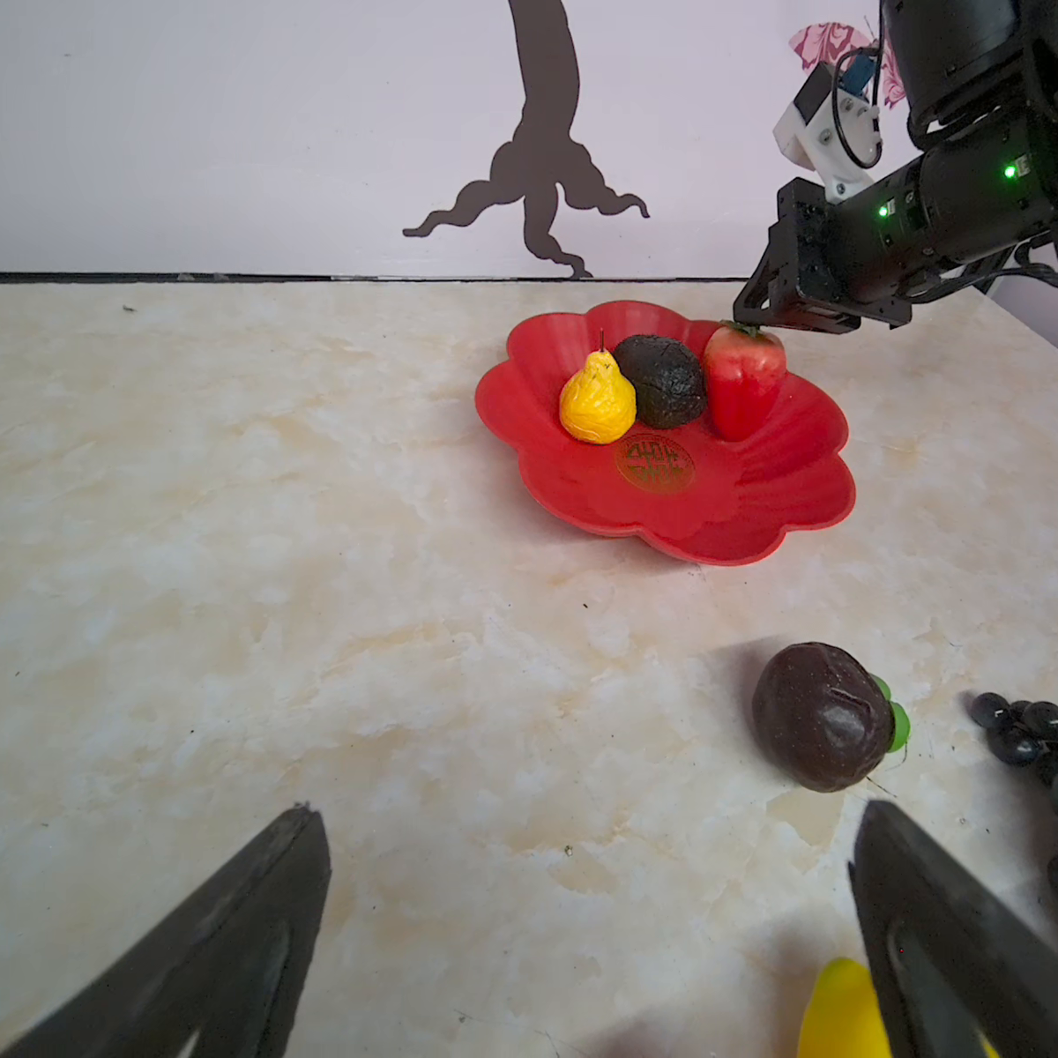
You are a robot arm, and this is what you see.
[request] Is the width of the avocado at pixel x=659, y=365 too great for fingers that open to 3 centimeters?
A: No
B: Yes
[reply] B
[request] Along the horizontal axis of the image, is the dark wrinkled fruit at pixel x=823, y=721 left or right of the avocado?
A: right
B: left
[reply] A
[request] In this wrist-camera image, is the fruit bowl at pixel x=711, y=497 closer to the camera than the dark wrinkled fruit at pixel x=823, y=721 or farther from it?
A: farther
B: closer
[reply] A
